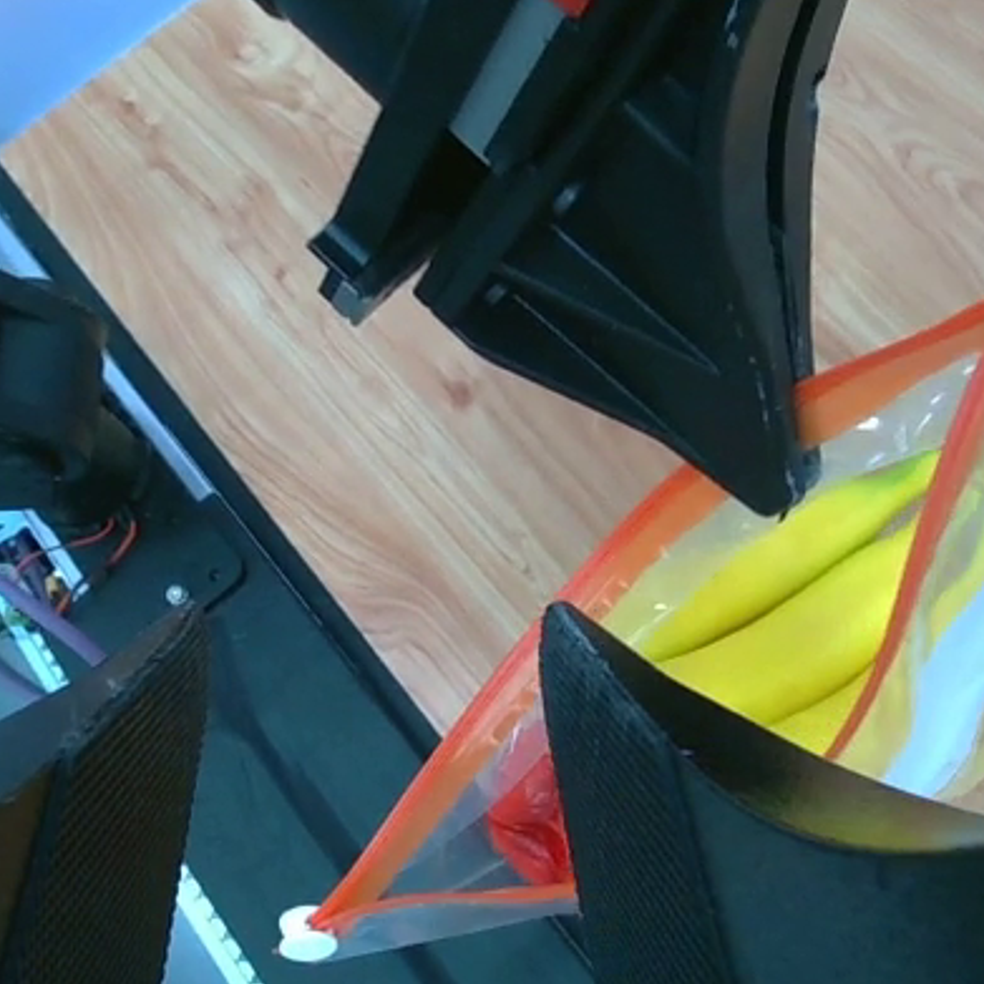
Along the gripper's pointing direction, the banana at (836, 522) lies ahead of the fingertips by 11.8 centimetres.
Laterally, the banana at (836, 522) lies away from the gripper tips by 14.8 centimetres to the right.
